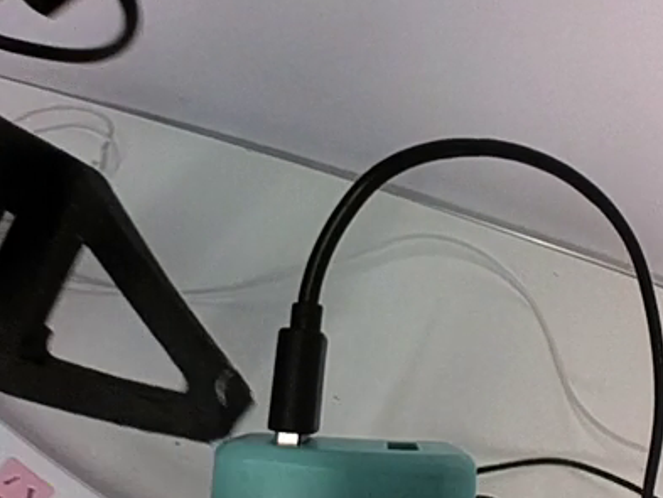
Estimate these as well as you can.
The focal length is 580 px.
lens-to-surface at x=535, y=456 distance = 29 cm
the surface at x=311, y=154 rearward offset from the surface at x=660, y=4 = 21 cm
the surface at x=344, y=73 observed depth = 44 cm
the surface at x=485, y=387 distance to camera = 32 cm
